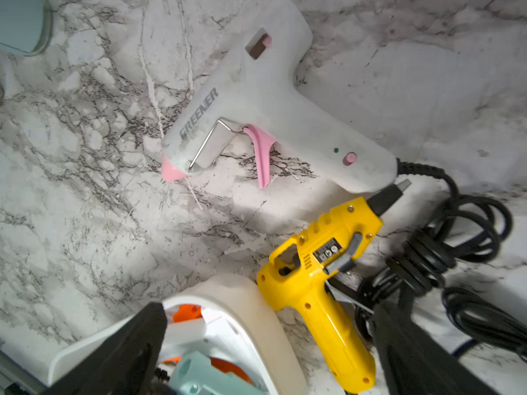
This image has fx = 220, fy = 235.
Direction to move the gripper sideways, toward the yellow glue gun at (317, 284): right.
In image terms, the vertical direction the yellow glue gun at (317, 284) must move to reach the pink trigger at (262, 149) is up.
